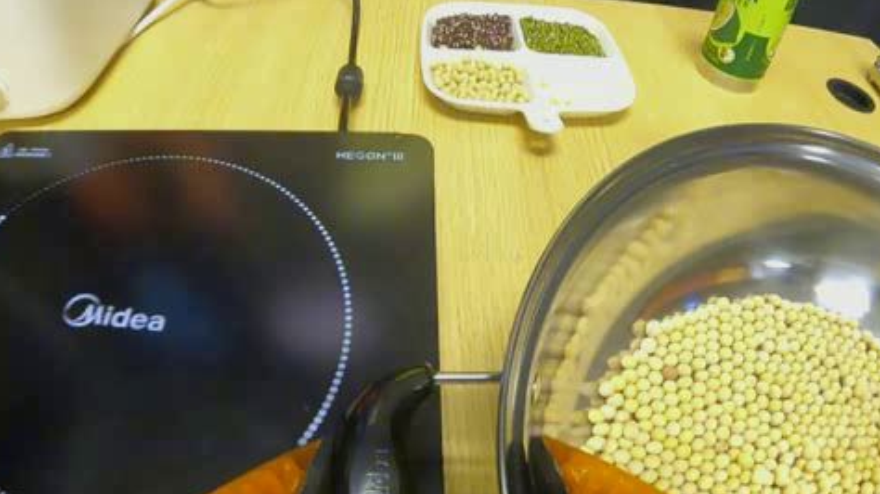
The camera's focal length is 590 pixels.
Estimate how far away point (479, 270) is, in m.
0.270
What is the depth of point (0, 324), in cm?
18.9
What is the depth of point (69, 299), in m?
0.204
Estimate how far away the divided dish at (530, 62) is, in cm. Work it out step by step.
True span ≈ 14.1 cm
Opposite edges: (422, 60), (633, 76)
Apparent span = sqrt((633 - 422)^2 + (76 - 60)^2) = 212 px
Distance from the camera = focal length * true span / apparent span = 590 * 14.1 / 212 = 39.2 cm
